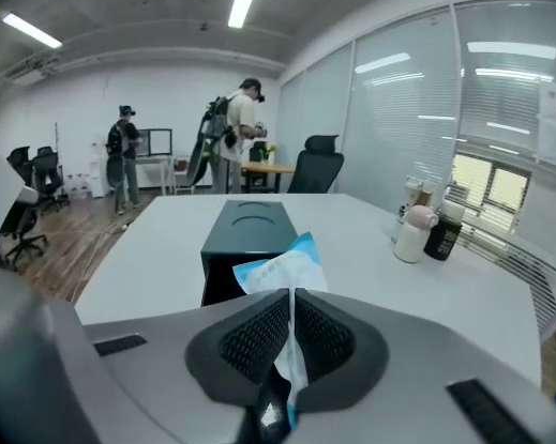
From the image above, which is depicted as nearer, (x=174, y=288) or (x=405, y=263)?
(x=174, y=288)

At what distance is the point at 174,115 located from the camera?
2.492 metres

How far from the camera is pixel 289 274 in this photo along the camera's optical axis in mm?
131

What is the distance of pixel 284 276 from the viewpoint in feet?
0.431

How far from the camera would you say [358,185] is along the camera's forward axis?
145.8 centimetres

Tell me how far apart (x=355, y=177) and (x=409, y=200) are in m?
1.277

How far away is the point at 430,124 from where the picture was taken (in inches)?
29.15

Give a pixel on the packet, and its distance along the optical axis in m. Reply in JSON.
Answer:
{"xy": [280, 275], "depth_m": 0.133}

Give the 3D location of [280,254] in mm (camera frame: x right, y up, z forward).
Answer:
(3, -46, 231)

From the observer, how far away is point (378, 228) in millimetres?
493

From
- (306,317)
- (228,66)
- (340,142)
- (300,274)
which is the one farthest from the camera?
(228,66)

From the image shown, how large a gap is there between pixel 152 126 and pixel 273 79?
2.682 metres

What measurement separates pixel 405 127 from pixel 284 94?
8.915 feet

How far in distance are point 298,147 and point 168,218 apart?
94.86 inches

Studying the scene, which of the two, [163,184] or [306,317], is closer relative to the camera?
[306,317]

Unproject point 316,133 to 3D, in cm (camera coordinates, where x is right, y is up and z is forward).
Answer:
(51.4, 120.9, 196.3)

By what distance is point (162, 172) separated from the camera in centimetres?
239.7

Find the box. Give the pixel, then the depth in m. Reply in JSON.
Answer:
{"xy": [249, 225], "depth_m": 0.301}

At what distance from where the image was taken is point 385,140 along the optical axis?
1.111 metres
